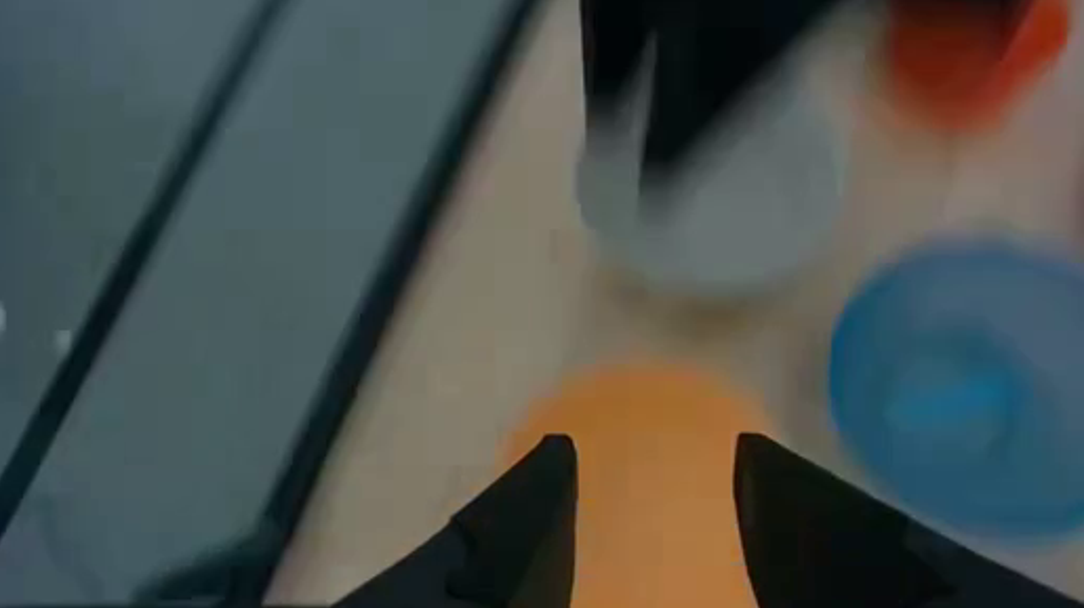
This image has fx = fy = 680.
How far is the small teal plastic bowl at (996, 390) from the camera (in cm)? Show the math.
True size ≈ 17.5 cm
Opposite edges: (973, 528), (1020, 246)
Size in pixels = √((1020 - 973)² + (528 - 246)²) = 286 px
Depth = focal length × true size / size in pixels = 680 × 17.5 / 286 = 41.6 cm
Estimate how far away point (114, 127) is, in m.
1.508
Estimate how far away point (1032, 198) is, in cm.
46.9
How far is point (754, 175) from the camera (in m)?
0.491
